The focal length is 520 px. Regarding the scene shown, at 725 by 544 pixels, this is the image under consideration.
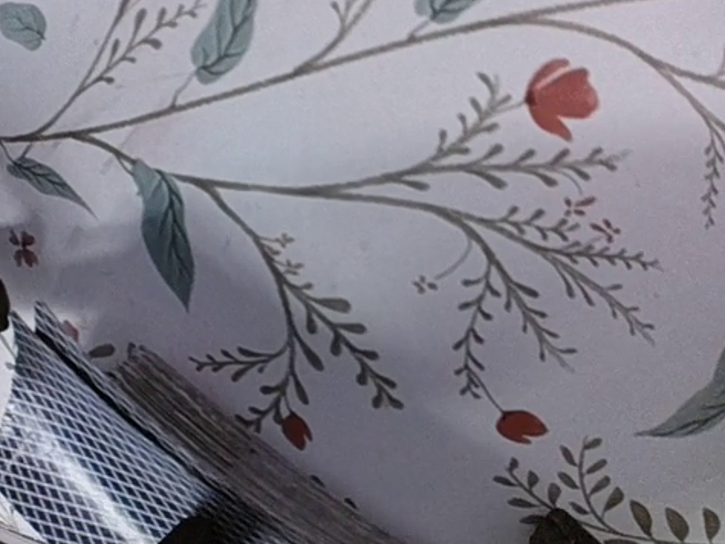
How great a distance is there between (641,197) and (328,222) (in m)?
0.05

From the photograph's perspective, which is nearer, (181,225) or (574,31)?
(574,31)

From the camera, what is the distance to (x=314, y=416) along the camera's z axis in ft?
0.32

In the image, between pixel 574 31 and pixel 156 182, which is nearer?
pixel 574 31

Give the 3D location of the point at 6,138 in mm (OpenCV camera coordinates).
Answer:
(-86, -32, 103)

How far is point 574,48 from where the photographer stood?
7.1 centimetres

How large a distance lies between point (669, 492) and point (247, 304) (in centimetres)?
9.0

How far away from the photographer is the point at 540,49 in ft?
0.24

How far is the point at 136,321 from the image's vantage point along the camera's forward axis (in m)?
0.10

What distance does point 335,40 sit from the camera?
80 mm

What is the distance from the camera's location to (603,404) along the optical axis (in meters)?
0.08

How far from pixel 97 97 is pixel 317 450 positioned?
85 millimetres

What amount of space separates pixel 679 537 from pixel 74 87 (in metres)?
0.16

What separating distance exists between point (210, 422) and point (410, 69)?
0.08 meters

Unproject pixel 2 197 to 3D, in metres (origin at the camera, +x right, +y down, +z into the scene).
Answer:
(-0.090, -0.019, 0.108)

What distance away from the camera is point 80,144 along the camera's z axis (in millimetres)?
98

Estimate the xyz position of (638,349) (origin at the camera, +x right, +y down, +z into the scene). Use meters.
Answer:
(0.047, 0.013, 0.079)

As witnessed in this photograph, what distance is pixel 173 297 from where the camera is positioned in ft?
0.33

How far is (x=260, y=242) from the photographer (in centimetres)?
9.2

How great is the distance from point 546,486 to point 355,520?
0.130 feet
